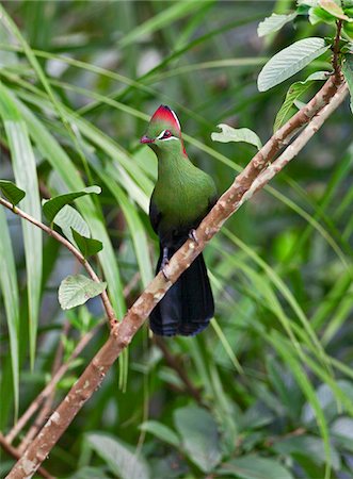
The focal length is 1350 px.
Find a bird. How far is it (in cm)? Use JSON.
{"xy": [178, 226], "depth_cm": 207.5}
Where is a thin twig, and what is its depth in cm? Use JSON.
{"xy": [50, 385], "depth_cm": 250.6}
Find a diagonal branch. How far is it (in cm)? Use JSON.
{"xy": [177, 267], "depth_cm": 187.1}
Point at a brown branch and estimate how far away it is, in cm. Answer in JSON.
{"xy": [49, 397], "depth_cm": 264.6}
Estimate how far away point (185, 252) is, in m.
1.88
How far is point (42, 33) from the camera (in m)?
3.40
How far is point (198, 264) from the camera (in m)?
2.14
